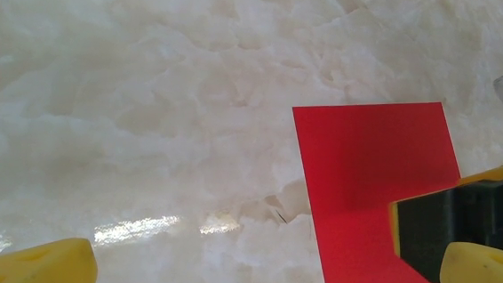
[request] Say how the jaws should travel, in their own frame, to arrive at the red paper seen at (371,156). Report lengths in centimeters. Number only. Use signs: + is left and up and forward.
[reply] -8.6, -7.6, 18.5
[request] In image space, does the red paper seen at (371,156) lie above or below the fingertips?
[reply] above
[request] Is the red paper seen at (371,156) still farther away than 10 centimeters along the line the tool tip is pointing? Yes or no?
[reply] yes
